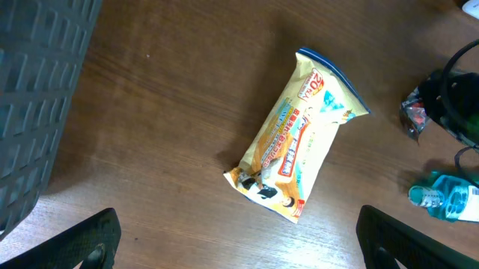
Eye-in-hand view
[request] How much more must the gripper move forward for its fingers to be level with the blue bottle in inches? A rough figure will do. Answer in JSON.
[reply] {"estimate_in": 9}
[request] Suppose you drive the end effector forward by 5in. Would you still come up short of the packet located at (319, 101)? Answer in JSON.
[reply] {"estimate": true}
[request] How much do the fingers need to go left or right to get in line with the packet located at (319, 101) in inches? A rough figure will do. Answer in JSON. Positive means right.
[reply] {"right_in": 4}
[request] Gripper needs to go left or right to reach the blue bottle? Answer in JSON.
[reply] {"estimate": "right"}
